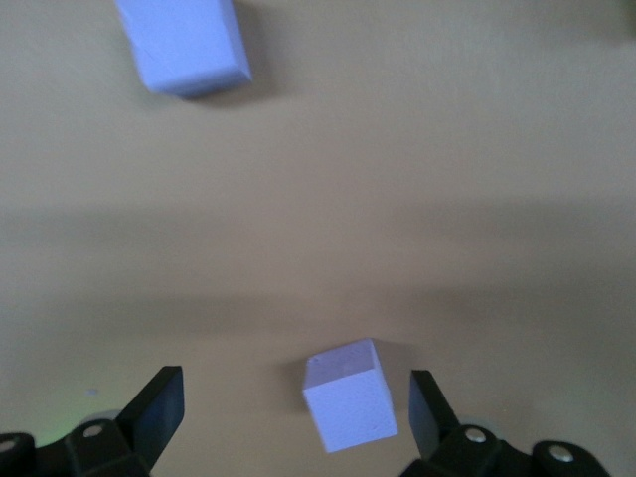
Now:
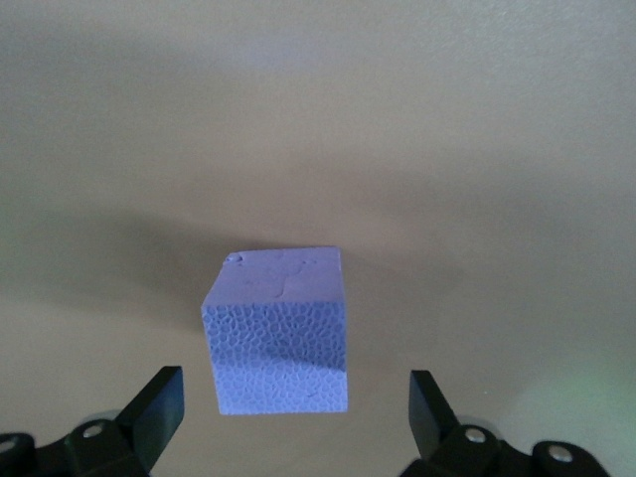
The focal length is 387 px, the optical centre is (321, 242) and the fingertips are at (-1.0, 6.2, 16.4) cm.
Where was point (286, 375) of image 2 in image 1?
[357, 419]
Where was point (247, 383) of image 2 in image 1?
[337, 429]
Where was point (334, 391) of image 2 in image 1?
[386, 422]
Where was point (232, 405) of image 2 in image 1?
[332, 445]
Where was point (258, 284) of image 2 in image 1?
[329, 371]
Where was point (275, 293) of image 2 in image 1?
[339, 374]
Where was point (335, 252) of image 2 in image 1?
[368, 341]
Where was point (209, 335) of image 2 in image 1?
[310, 408]
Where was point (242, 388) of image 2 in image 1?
[335, 432]
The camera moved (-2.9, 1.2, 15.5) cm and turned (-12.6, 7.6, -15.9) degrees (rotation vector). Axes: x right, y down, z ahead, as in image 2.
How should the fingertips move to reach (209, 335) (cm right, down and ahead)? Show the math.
Same point in image 1: (310, 408)
Lens distortion: small
Corrected for the turn = (310, 408) rotated by (12.6, -7.6, 15.9) degrees = (229, 302)
Shift in y = 302 - 335 = -33 px
Pixels from centre = 302 - 242 = 60 px
Depth = (focal length * move down - pixels from centre * move ahead) / shift = (387 * 1.2 - 60 * 15.5) / (-33) = (464.4 - 930) / (-33) = -465.6 / (-33) = 14.1 cm
Right of the camera = (x - centre x) * depth / focal length = (209 - 321) * 14.1 / 387 = -4.1 cm
Down from the camera = (y - centre y) * depth / focal length = (335 - 242) * 14.1 / 387 = 3.4 cm
Offset = (right, down, depth) - fingertips = (-4.1, 3.4, 14.1) - (-1.0, 6.2, 16.4) = (-3.1, -2.8, -2.3) cm
Between the fingers? no
